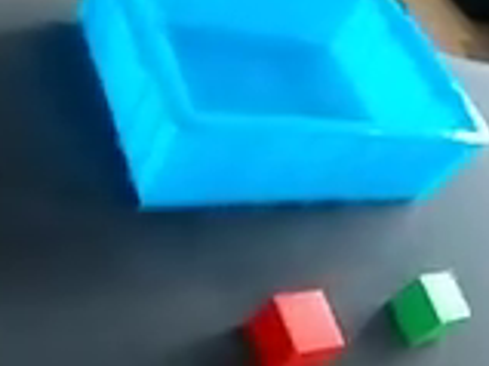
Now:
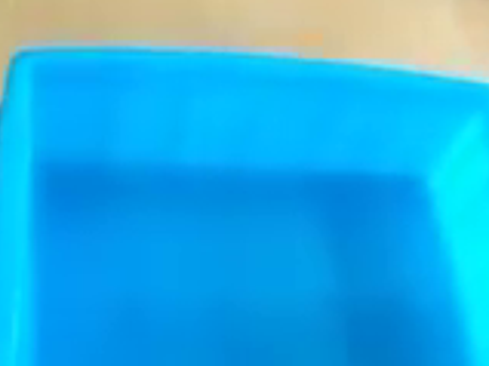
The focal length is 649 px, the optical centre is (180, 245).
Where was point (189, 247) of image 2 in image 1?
[199, 71]
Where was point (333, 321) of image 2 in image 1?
[299, 118]
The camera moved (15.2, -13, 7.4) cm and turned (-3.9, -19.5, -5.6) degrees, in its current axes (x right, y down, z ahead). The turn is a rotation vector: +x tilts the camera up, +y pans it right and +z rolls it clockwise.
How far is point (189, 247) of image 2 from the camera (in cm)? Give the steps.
Same point in image 1: (199, 71)
Lens distortion: small
Corrected for the turn = (199, 71) rotated by (3.9, 19.5, 5.6) degrees = (456, 21)
Disparity in x = 456 - 189 = 267 px
Pixels from centre = 456 - 180 = 276 px
Depth = (focal length × move right - pixels from centre × move ahead) / disparity = (649 × 15.2 - 276 × 7.4) / 267 = (9864.8 - 2042.4) / 267 = 7822.4 / 267 = 29.3 cm
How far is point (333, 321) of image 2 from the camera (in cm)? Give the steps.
Same point in image 1: (299, 118)
Lens distortion: small
Corrected for the turn = (299, 118) rotated by (3.9, 19.5, 5.6) degrees = (574, 76)
Disparity in y = 76 - 321 = -245 px
Pixels from centre = 76 - 245 = -169 px
Depth = (focal length × move down - pixels from centre × move ahead) / disparity = (649 × (-13) - (-169) × 7.4) / (-245) = (-8437 - (-1250.6)) / (-245) = -7186.4 / (-245) = 29.3 cm
